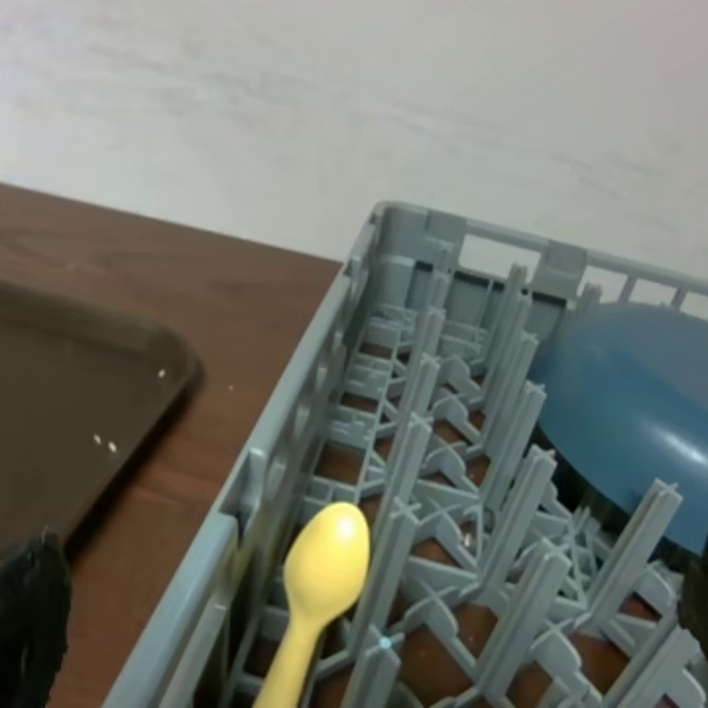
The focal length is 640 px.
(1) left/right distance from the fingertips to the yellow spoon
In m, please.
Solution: left 0.018 meters
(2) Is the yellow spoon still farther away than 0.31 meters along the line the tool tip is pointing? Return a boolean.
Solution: false
